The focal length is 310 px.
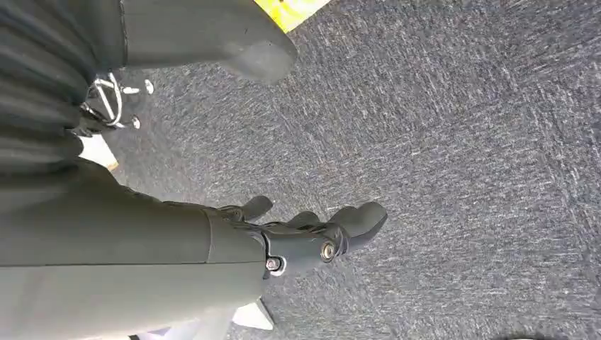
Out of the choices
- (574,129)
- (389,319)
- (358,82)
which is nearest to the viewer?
(574,129)

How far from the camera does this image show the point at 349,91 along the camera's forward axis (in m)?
0.691

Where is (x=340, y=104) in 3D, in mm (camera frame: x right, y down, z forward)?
(93, -158, 718)

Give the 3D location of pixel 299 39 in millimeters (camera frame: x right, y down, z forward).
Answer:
(-3, -306, 704)

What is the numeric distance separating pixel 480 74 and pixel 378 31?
0.675ft

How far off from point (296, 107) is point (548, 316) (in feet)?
2.449

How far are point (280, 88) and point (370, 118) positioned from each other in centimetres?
25.0

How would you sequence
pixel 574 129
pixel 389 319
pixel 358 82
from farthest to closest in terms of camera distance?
pixel 389 319 → pixel 358 82 → pixel 574 129

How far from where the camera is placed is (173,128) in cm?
108.2

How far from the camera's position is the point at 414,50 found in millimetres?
585

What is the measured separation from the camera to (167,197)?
129.5cm

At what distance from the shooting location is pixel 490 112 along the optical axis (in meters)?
0.560

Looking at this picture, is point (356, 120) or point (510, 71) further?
point (356, 120)

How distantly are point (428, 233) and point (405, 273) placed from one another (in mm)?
156

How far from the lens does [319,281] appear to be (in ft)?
3.397

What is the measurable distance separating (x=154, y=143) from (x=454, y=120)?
3.402ft

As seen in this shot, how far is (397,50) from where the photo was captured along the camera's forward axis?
1.968ft

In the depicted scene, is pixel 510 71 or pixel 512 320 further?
pixel 512 320

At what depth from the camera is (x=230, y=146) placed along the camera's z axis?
3.201 feet

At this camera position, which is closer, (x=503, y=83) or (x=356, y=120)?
(x=503, y=83)

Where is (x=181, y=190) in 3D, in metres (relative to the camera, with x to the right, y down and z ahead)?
(-0.474, 0.075, 1.218)

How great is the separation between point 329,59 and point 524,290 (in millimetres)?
671

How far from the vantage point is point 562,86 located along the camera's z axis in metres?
0.490
